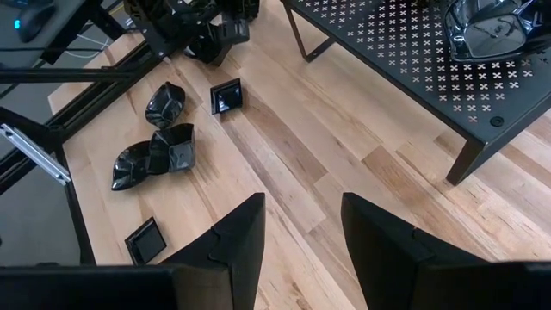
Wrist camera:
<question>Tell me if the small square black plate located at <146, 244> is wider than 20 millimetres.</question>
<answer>yes</answer>
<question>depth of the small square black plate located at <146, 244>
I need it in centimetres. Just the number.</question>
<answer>45.2</answer>
